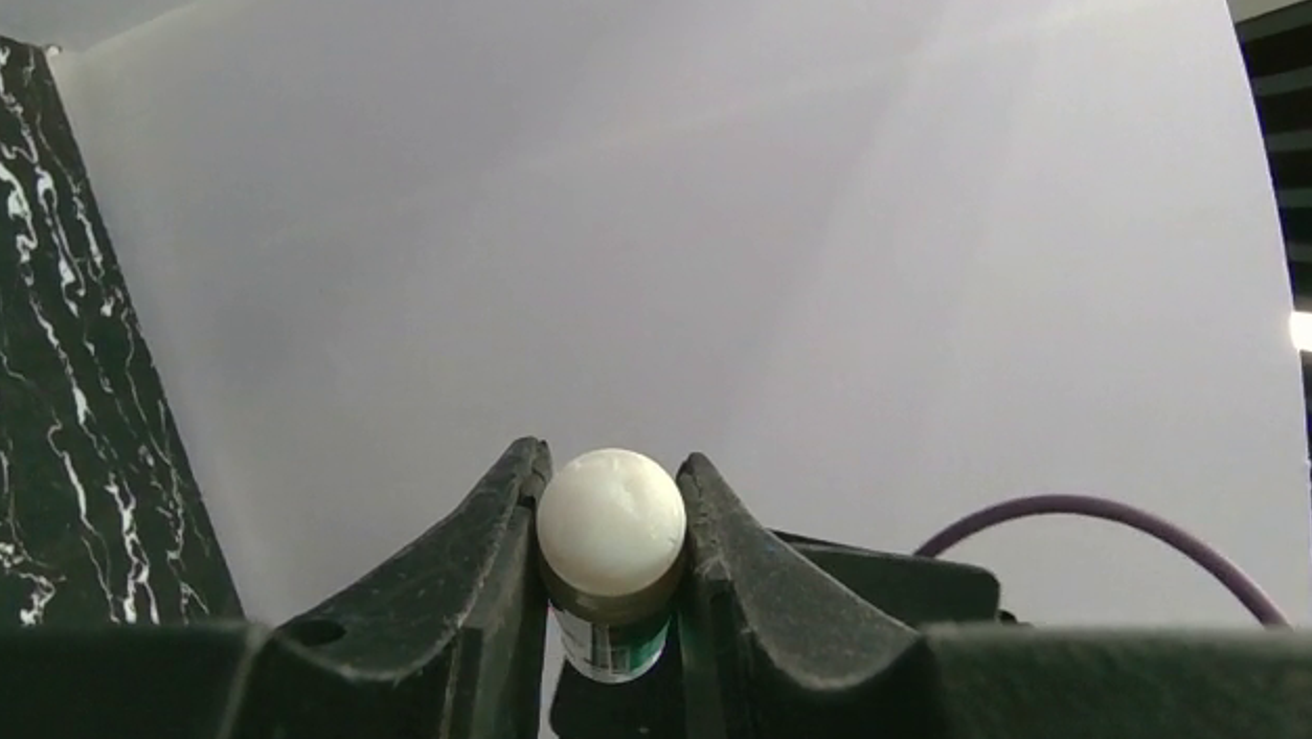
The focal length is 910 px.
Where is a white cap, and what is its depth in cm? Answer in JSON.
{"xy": [607, 507], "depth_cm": 10.6}
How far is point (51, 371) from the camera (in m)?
0.67
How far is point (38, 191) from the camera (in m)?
0.71
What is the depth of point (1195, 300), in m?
0.74
